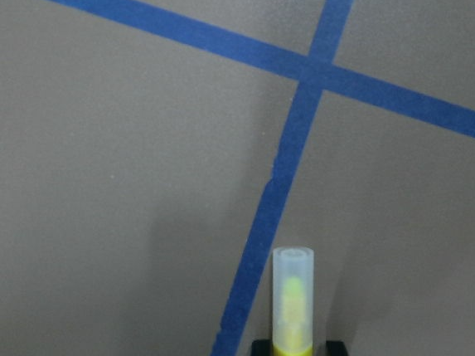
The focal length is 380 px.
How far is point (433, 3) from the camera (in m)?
0.148
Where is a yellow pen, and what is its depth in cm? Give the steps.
Pixel: (292, 298)
Edges: (272, 301), (312, 301)
Size in pixels = 312 - 272 = 40 px
Real size ≈ 1.6 cm
Distance = focal length * real size / size in pixels = 380 * 1.6 / 40 = 15.2 cm
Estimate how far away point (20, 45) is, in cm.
14.8
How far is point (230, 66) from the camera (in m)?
0.149
